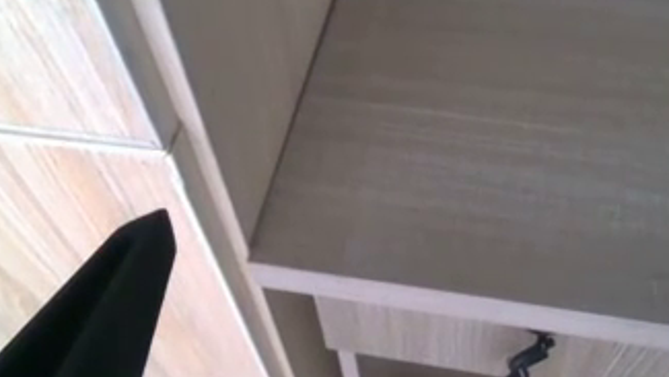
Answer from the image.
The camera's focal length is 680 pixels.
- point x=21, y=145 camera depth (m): 0.30
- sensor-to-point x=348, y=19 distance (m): 0.49
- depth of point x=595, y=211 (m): 0.38
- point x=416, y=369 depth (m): 0.91
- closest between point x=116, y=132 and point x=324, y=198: point x=116, y=132
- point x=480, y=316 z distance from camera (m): 0.36
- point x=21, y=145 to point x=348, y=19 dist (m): 0.26
